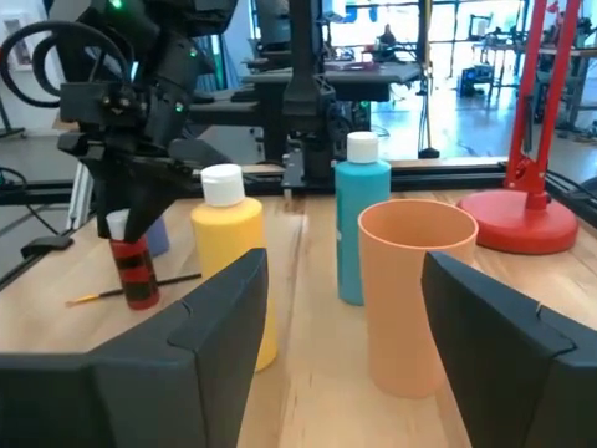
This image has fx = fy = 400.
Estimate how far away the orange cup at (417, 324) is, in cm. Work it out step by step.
Real size ≈ 14.3 cm
Opposite edges: (417, 199), (417, 397)
Size in pixels = 397 - 199 = 198 px
Distance from the camera = focal length · real size / size in pixels = 400 · 14.3 / 198 = 28.9 cm
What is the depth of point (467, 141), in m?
3.807
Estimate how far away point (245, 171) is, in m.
0.790
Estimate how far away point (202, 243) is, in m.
0.273
